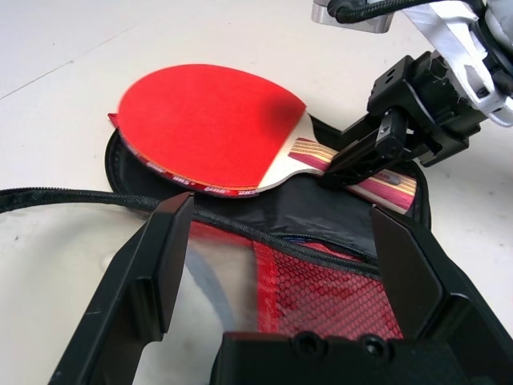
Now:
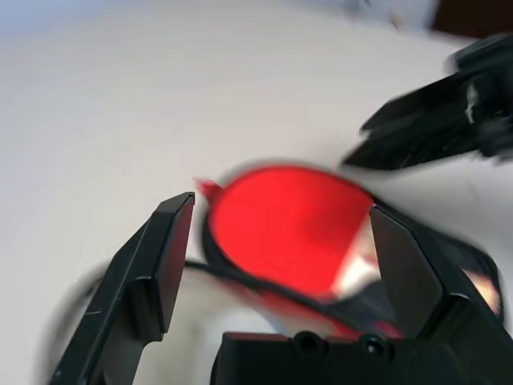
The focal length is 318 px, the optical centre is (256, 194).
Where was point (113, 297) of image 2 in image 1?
on the gripper
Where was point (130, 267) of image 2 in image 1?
on the gripper
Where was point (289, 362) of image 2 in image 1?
on the gripper
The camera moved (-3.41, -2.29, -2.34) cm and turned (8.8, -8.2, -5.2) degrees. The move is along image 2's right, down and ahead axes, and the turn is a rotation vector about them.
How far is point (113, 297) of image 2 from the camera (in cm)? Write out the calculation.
Same point in image 1: it moves with the camera, so can't triangulate
Estimated depth ≈ 7.2 cm
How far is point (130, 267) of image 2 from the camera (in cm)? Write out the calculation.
Same point in image 1: it moves with the camera, so can't triangulate
Estimated depth ≈ 8.0 cm
